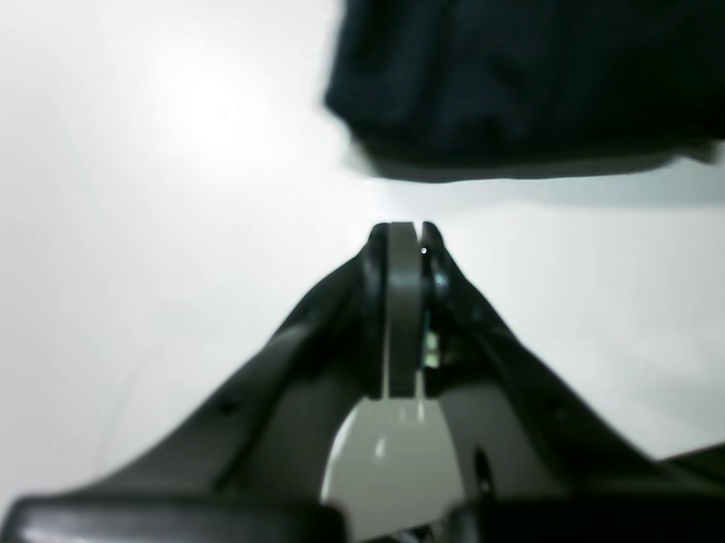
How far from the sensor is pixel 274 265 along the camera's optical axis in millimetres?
196

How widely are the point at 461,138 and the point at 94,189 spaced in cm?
18.1

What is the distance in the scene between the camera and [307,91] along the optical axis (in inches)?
8.10

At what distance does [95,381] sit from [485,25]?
9.53 inches

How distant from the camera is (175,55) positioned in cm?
21.8

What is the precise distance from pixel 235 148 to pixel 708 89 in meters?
0.22

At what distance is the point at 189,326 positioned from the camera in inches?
7.91

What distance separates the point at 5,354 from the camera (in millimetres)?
210

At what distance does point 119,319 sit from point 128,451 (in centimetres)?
6.1

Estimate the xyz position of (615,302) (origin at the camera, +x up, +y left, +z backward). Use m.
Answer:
(-0.014, -0.118, -0.179)

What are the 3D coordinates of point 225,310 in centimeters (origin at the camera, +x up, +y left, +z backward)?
(-1.8, 6.3, -19.7)

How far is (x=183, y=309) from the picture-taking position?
20.3 cm

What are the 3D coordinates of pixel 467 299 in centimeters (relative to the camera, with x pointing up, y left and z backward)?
(-0.6, -2.2, -8.6)

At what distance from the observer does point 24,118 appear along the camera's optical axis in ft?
0.74

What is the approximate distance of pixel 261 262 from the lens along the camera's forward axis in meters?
0.20

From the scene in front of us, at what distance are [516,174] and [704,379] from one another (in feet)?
0.42

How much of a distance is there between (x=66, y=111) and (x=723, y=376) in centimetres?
34.3

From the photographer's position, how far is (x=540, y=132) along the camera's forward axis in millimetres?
181
